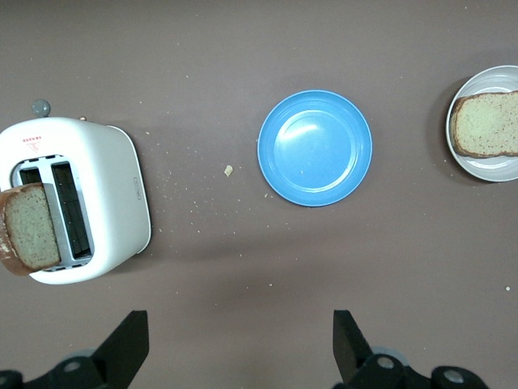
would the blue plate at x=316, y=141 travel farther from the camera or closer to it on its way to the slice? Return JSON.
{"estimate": "closer"}
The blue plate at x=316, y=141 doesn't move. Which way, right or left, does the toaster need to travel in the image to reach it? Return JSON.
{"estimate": "right"}
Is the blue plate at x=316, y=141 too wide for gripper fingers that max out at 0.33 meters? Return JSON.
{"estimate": false}
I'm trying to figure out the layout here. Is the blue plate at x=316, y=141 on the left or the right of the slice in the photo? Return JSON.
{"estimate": "right"}
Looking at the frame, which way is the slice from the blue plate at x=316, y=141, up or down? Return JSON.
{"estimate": "down"}
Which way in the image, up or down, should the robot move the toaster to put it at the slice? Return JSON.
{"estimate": "down"}
